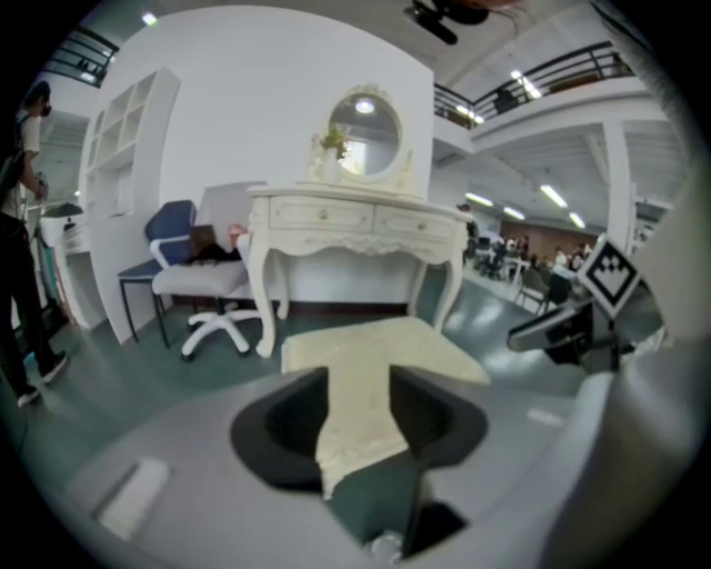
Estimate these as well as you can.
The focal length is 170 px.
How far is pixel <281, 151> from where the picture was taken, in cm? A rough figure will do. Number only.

78

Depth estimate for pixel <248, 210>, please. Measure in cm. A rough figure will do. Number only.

81

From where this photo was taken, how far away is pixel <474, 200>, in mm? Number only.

4278

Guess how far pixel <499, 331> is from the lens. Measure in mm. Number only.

1152

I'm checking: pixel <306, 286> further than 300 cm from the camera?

Nope

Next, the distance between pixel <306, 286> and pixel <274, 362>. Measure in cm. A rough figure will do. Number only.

54

